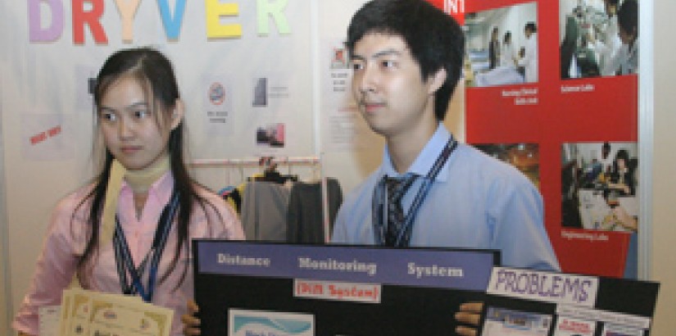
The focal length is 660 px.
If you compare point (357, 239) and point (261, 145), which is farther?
point (261, 145)

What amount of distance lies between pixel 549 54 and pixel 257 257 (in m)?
2.30

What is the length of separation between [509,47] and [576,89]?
51 cm

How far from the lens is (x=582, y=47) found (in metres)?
3.23

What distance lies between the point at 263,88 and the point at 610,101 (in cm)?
215

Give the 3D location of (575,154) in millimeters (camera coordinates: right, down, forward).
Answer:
(1181, -67, 3303)

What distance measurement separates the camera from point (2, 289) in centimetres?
454

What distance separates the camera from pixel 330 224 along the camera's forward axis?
391 centimetres

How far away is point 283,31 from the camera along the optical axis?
4254 millimetres

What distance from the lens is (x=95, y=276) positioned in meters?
2.14

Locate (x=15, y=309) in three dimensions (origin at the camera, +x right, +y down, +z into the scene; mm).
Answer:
(-2199, 963, 4527)

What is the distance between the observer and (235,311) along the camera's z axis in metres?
1.70

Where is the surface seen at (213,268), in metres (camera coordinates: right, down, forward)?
(-0.32, 0.26, 1.72)

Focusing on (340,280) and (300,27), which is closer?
(340,280)

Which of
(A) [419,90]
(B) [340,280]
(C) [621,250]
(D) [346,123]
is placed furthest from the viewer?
(D) [346,123]

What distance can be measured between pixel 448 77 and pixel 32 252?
3527 millimetres

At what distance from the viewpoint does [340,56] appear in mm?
4207

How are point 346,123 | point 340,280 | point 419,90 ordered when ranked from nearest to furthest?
point 340,280 < point 419,90 < point 346,123

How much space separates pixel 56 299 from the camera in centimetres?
225

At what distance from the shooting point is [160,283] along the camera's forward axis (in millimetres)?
2068

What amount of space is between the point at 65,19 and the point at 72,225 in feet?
8.76

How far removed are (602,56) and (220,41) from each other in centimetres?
238
